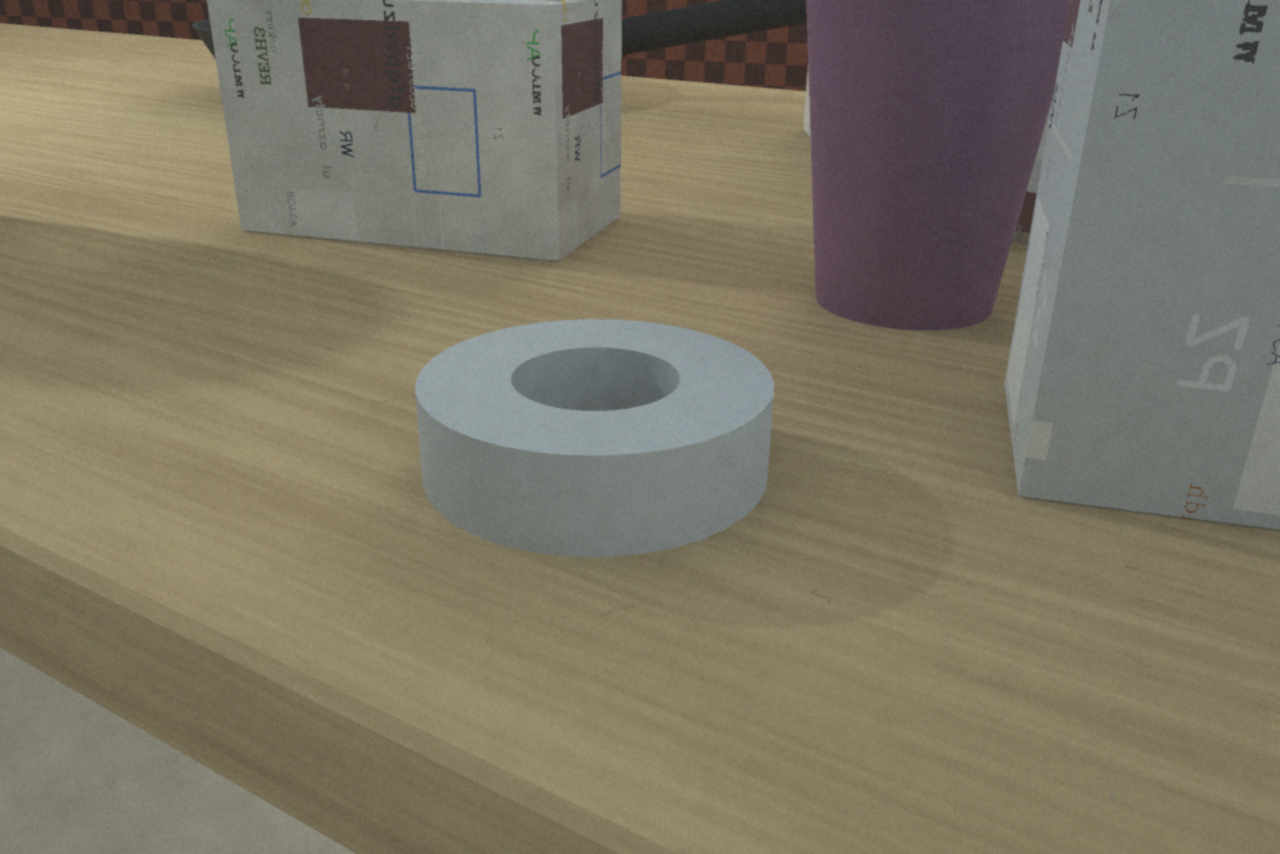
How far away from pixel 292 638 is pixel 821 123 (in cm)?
19.1

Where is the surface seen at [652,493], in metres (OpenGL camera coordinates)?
(0.002, -0.011, -0.173)

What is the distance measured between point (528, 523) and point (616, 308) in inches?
5.16

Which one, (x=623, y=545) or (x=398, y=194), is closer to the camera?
(x=623, y=545)

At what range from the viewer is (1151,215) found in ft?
0.560

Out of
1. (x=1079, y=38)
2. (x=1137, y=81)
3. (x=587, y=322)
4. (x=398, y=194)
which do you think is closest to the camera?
(x=1137, y=81)

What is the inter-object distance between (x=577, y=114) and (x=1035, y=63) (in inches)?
5.61

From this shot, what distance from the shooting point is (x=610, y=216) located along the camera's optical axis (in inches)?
15.01

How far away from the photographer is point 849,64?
10.17 inches

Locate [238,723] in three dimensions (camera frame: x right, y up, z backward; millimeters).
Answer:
(-61, -45, -159)

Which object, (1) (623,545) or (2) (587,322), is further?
(2) (587,322)

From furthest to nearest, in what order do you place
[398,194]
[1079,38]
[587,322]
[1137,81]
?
[398,194] > [587,322] > [1079,38] > [1137,81]

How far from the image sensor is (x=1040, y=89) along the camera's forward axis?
257 mm

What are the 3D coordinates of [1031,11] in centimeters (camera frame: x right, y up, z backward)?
(9.1, 9.6, -24.3)

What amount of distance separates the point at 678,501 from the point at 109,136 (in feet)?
1.594

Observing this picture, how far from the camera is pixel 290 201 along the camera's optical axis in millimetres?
357

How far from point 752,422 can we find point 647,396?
37mm

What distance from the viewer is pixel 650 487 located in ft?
0.566

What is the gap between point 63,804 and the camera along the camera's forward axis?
0.927 metres

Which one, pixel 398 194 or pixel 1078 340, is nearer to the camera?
pixel 1078 340

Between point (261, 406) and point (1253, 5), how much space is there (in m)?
0.199

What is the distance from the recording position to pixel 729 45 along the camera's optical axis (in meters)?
2.939

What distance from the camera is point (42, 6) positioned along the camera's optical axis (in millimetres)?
3432
